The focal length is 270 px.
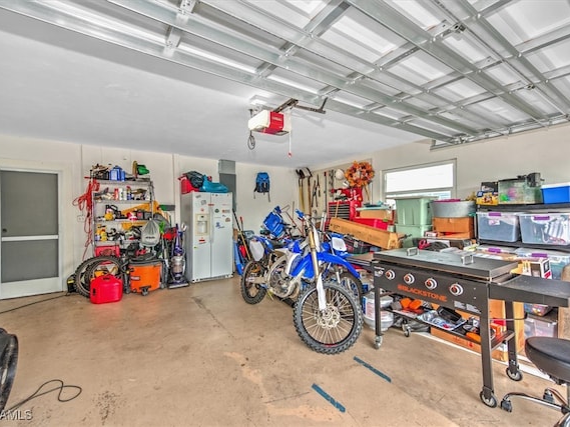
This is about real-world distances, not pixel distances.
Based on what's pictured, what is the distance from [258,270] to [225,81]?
2582mm

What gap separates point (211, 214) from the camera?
519 centimetres

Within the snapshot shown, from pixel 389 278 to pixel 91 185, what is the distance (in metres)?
4.91

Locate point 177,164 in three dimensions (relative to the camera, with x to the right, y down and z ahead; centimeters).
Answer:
(-220, -101, 548)

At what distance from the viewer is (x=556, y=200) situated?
2.70 meters

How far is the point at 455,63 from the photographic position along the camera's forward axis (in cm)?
183

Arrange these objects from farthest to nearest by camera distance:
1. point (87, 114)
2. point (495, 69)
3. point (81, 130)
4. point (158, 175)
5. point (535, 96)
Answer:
point (158, 175)
point (81, 130)
point (87, 114)
point (535, 96)
point (495, 69)

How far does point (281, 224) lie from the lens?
399 centimetres

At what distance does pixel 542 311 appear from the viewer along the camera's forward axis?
2.46 m

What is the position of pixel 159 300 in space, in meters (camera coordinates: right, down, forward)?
(-1.91, 1.33, 4.07)

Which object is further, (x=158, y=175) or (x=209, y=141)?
(x=158, y=175)

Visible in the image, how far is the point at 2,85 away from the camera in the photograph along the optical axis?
238 cm

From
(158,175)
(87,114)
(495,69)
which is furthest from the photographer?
(158,175)

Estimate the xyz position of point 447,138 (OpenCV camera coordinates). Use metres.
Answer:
(2.28, -1.05, 3.77)

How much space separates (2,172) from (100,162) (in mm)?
1296

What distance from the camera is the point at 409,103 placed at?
2685mm

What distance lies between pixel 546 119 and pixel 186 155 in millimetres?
5507

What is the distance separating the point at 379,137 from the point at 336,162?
1.91 meters

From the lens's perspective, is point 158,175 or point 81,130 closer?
point 81,130

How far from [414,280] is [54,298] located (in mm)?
5104

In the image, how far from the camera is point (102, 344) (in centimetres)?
269

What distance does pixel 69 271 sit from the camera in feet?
15.0

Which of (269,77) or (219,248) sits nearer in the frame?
(269,77)
